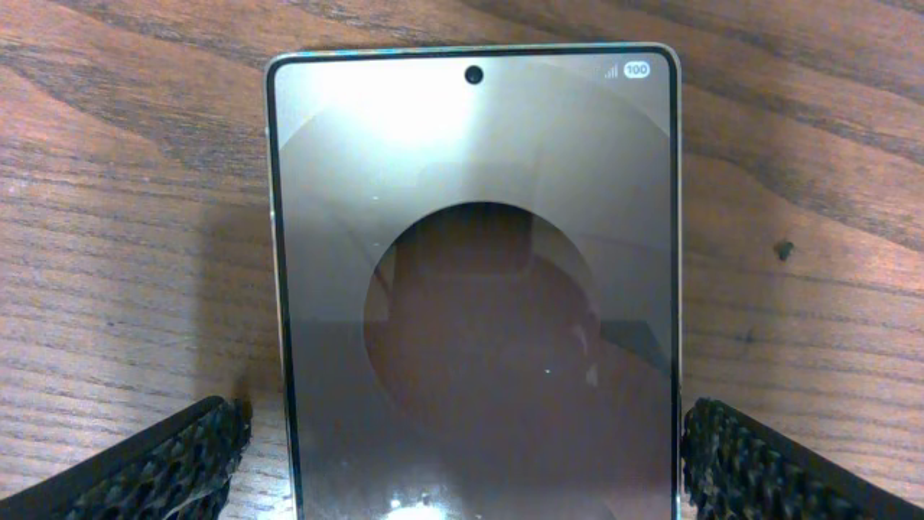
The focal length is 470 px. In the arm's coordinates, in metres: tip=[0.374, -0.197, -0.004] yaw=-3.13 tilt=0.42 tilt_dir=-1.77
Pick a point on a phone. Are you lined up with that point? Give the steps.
Phone: at (474, 289)
Spot straight below the gripper: (461, 426)
Offset right in the image ≈ 0.002 m
Offset up in the image ≈ 0.028 m
Image right, in the arm's axes = (cos(yaw), sin(yaw)) = (cos(-3.13), sin(-3.13)) = (-1.000, -0.012)
Image up, in the arm's axes = (-sin(yaw), cos(yaw)) = (0.012, -1.000)
Move = offset right × image right + offset up × image up = 0.002 × (-1.000, -0.012) + 0.028 × (0.012, -1.000) = (-0.002, -0.028) m
New position = tip + move = (0.374, -0.197) + (-0.002, -0.028) = (0.372, -0.225) m
Length of the move = √((-0.002)² + (-0.028)²) = 0.028 m
Lined up (within 0.02 m)? 0.028 ≥ 0.02, so no
